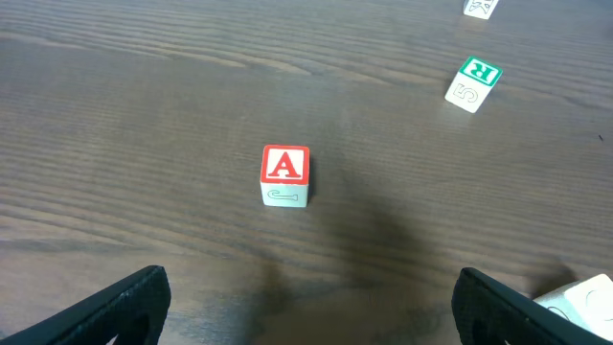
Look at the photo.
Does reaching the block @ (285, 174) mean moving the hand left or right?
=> left
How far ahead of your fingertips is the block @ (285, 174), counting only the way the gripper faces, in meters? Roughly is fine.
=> 0.10 m
